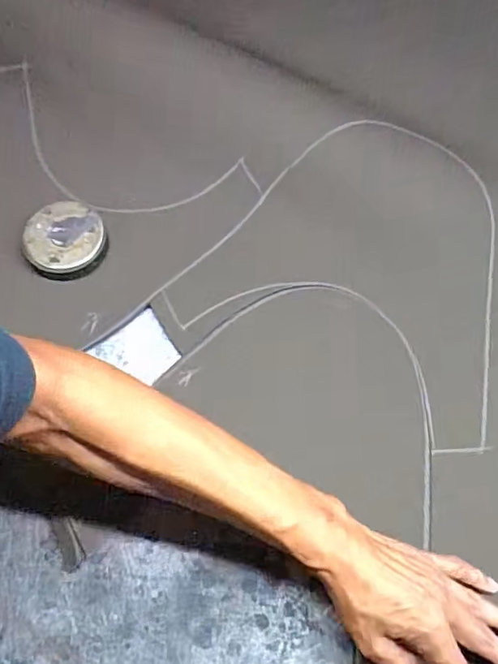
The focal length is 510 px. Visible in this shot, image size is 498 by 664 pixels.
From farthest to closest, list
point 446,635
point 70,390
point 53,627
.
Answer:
1. point 53,627
2. point 446,635
3. point 70,390

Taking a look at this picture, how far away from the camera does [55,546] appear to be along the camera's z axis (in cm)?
41.5

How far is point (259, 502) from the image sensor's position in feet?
1.12

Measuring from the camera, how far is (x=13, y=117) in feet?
1.90

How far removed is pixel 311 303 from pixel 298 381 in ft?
0.25

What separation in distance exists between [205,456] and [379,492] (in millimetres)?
260

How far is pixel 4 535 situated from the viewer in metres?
0.42

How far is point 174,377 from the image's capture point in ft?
1.52

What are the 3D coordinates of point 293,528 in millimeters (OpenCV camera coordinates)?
(30, 133, 347)

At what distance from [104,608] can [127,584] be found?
2.4 cm

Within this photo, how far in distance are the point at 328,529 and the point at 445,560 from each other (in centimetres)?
11.5

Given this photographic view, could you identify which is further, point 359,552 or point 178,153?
point 178,153

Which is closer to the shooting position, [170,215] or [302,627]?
[302,627]

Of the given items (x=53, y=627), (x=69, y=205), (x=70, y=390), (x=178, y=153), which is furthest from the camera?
(x=178, y=153)

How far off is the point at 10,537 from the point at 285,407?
0.26 m

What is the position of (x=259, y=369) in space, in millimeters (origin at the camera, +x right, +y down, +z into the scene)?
(9, 34, 462)

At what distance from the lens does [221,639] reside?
39.7 centimetres

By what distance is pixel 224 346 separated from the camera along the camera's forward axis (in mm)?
463

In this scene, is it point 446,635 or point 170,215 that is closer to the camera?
point 446,635

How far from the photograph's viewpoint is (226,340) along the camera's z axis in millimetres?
464

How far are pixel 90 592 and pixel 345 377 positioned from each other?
0.28m

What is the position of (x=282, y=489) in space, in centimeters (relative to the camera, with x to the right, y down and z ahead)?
(2.4, 11.0, 35.7)

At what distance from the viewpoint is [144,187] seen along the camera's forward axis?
2.186 ft
